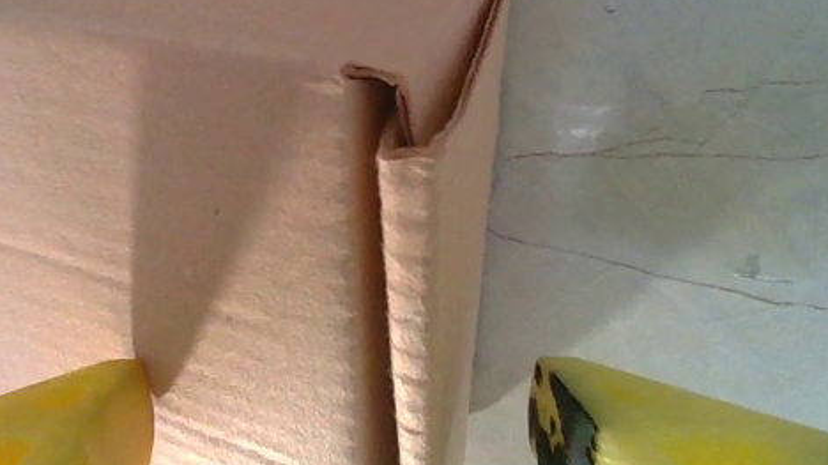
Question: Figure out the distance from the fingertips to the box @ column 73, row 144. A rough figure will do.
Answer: 2 inches.

